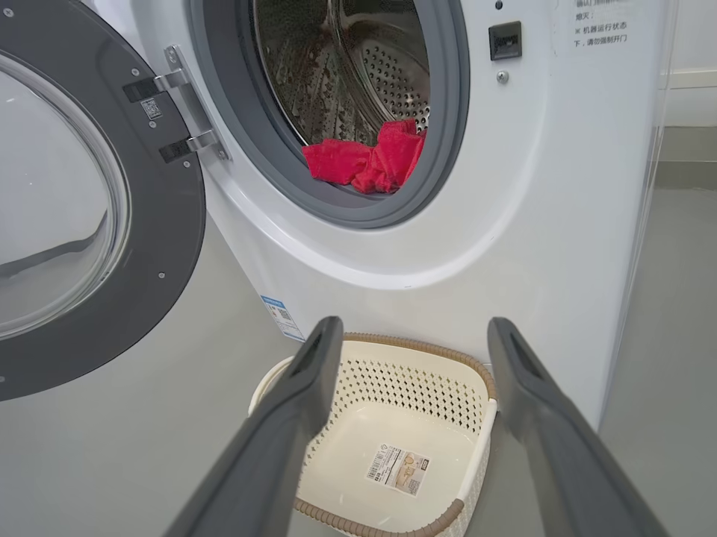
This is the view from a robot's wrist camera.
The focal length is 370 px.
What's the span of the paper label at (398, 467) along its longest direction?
Maybe 8.1 centimetres.
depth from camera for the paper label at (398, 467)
Roughly 54.4 centimetres.
